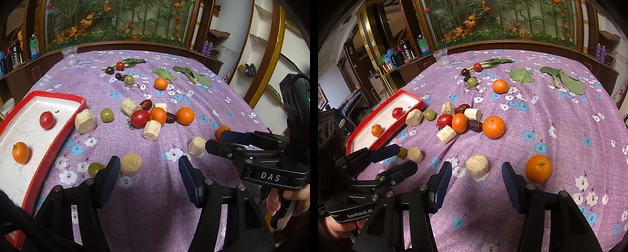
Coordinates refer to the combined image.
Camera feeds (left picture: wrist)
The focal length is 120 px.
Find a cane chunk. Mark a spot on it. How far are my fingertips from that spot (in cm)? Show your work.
Where the fingertips would meet: at (148, 158), depth ≈ 13.1 cm
Cane chunk: at (130, 164), depth ≈ 14.2 cm
Ahead = object depth - fingertip depth = 14.2 - 13.1 = 1.1 cm
Right of the fingertips ≈ -2.2 cm
Down from the fingertips ≈ 1.1 cm
Straight-line distance = √(ahead² + right² + down²) = √(1.1² + (-2.2)² + 1.1²) = 2.7 cm
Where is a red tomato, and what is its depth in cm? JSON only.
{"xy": [46, 120], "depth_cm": 15.0}
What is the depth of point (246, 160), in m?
0.074
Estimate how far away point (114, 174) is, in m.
0.095
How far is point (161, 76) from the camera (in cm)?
36.7
